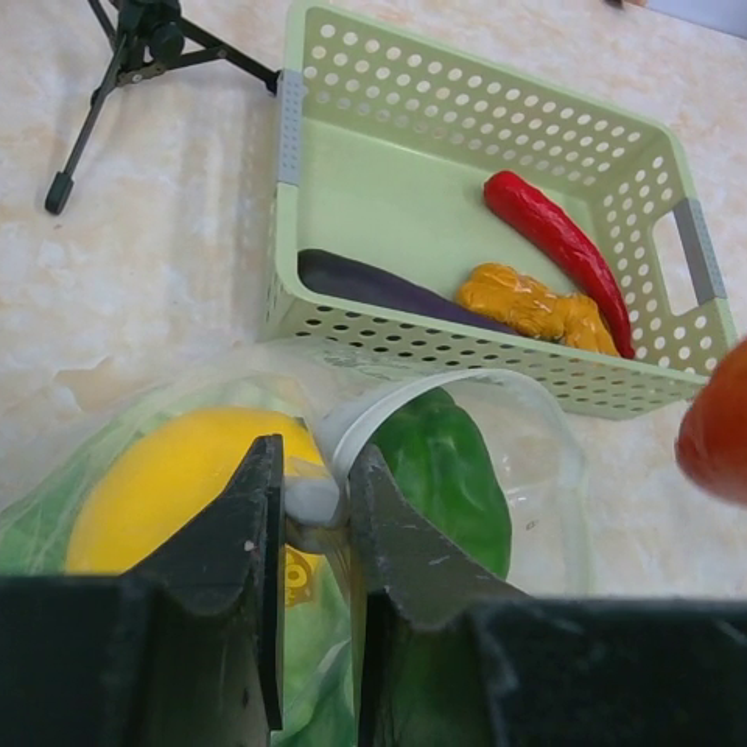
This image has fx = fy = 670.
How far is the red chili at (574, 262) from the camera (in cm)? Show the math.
True size ≈ 14.3 cm
Endpoints: (495, 174), (629, 323)
Apparent size = √((629 − 495)² + (323 − 174)²) = 200 px
Depth = focal length × true size / apparent size = 670 × 14.3 / 200 = 47.9 cm
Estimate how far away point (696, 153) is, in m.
0.646
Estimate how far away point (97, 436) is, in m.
0.324
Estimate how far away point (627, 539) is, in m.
0.425
